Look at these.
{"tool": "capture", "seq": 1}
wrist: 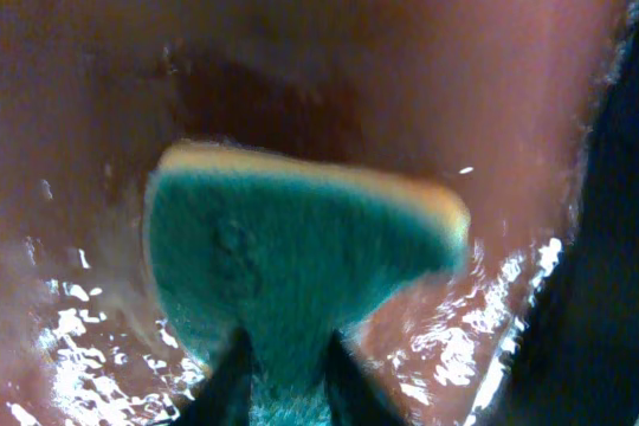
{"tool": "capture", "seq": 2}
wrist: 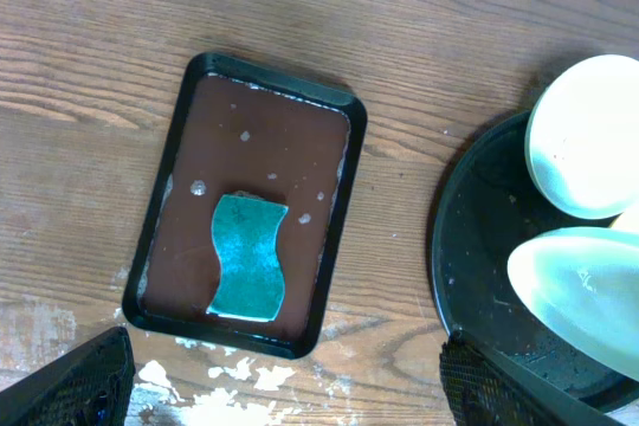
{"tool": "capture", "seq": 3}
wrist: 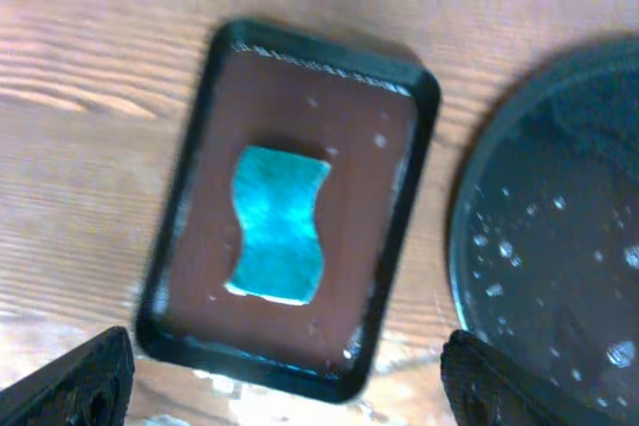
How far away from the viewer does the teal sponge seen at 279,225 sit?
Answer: Roughly 30.4 cm
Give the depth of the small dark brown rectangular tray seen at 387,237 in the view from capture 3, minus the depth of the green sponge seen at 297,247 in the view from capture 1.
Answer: 24.9 cm
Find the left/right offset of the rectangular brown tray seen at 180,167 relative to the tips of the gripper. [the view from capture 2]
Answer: Left by 11.0 cm
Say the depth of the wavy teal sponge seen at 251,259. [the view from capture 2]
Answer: Roughly 38.1 cm
